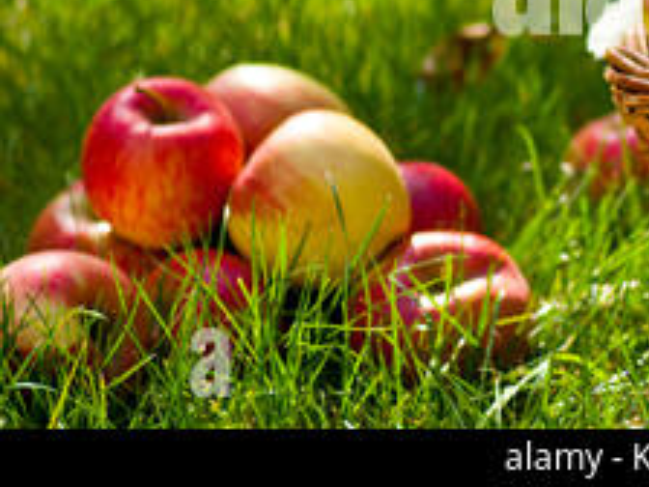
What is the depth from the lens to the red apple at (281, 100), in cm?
223.7
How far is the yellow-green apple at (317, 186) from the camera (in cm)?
215.5
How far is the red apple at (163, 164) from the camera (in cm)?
217.3
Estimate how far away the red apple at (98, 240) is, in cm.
219.8
